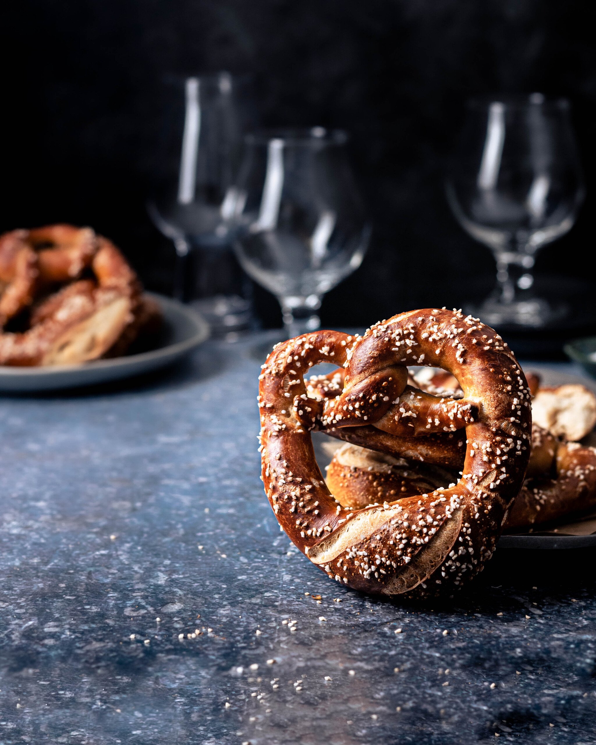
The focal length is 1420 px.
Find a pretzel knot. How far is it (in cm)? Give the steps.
Location: (397, 427)
Opposite edges: (386, 593), (408, 314)
Span in pixels = sqrt((408 - 386)^2 + (593 - 314)^2) = 280 px
Real span: about 12.7 cm
Depth = focal length * real span / span in pixels = 1420 * 12.7 / 280 = 64.4 cm
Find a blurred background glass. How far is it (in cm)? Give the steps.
Location: (205, 193)
Opposite edges: (201, 76), (214, 334)
Span in pixels = sqrt((214 - 201)^2 + (334 - 76)^2) = 258 px
Real span: about 20.0 cm
Depth = focal length * real span / span in pixels = 1420 * 20.0 / 258 = 110.1 cm
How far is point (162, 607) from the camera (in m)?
0.65
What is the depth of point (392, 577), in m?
0.63
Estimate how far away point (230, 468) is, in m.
0.82
